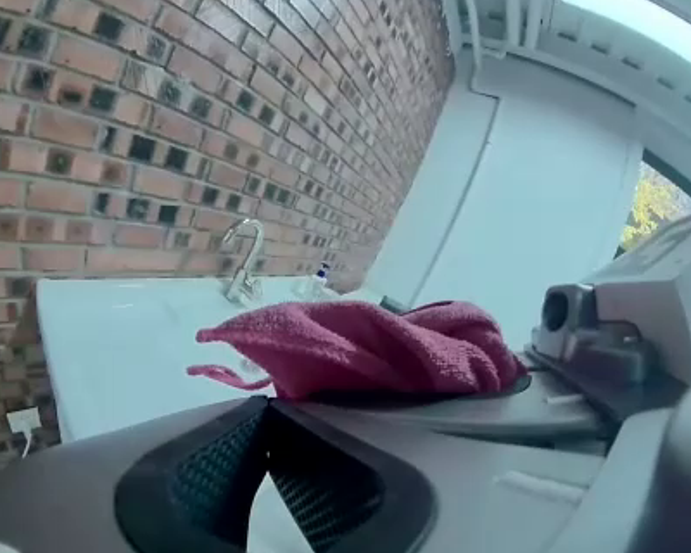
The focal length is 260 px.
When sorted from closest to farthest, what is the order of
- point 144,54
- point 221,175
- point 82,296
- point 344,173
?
point 144,54 → point 82,296 → point 221,175 → point 344,173

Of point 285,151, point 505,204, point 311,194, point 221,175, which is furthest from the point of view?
point 505,204

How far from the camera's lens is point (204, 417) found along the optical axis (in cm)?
7.6

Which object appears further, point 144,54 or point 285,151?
point 285,151

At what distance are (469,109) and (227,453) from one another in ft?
7.40

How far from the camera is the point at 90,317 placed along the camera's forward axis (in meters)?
0.31

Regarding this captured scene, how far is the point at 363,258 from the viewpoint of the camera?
1686 millimetres

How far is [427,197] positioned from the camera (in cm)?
180.1

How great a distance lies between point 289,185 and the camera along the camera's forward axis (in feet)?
2.51

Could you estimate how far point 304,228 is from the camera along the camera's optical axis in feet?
3.15

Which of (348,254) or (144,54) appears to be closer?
(144,54)

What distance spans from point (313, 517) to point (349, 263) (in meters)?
1.46

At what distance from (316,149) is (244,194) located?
311 millimetres

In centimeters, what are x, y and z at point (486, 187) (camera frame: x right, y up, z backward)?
(95.1, 57.3, -168.9)

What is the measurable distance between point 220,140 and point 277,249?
440 millimetres

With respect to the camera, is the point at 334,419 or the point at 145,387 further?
the point at 145,387

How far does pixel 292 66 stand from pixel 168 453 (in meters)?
0.77

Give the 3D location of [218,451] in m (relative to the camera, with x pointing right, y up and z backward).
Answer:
(-0.036, -0.055, -0.064)

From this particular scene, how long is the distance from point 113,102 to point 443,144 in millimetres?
1943

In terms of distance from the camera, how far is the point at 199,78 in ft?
1.24

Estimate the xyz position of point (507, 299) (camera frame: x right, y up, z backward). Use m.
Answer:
(1.046, -0.145, -1.657)

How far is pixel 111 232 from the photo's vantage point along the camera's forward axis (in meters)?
0.36

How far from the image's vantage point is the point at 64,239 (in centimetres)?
28.6
